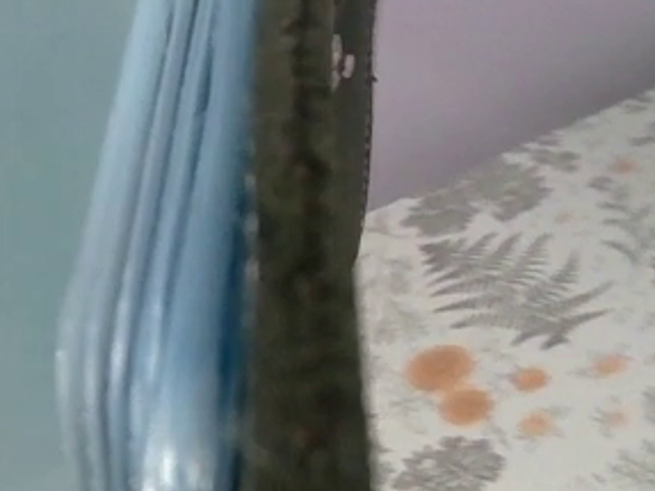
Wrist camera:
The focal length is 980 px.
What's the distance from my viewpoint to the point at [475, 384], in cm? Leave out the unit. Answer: 58.9
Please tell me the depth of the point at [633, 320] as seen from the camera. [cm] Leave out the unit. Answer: 59.9
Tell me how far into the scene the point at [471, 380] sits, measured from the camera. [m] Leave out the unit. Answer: 0.596
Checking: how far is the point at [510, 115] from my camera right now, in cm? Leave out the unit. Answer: 83.7
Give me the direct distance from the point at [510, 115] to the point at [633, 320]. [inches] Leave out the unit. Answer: 11.1
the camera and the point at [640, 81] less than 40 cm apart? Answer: No.
